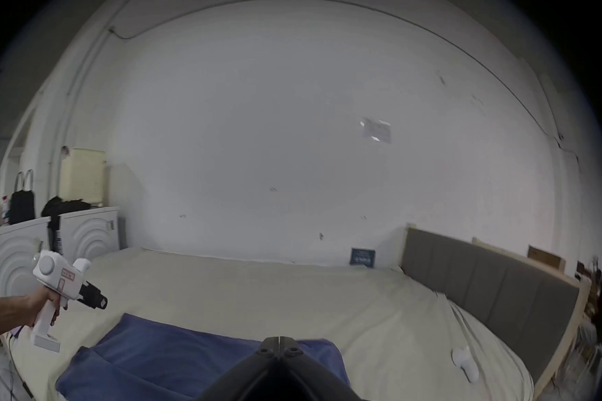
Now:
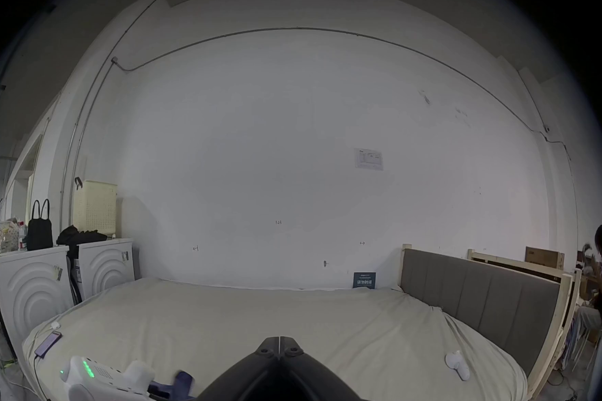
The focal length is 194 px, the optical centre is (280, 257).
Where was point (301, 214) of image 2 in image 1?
[298, 182]
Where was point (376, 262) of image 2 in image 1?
[376, 240]
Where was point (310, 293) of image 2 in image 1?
[303, 268]
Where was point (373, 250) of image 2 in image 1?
[374, 226]
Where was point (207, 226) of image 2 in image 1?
[196, 192]
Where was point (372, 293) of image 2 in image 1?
[370, 272]
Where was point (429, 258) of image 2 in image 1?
[435, 240]
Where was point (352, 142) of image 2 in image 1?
[359, 110]
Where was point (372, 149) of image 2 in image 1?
[379, 120]
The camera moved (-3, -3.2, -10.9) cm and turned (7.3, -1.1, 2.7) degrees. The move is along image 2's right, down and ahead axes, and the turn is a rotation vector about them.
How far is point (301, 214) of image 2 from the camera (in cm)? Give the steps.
Match in image 1: (298, 182)
Lens distortion: small
With the camera's turn undone = (298, 182) rotated by (-7.3, 1.1, -2.7) degrees = (298, 208)
Disparity in y = 208 - 214 = -6 px, too small to triangulate
Depth by eye ≈ 134.0 cm
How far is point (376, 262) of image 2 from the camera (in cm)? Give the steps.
Match in image 1: (376, 240)
Lens distortion: too large to triangulate
Depth by eye ≈ 134.3 cm
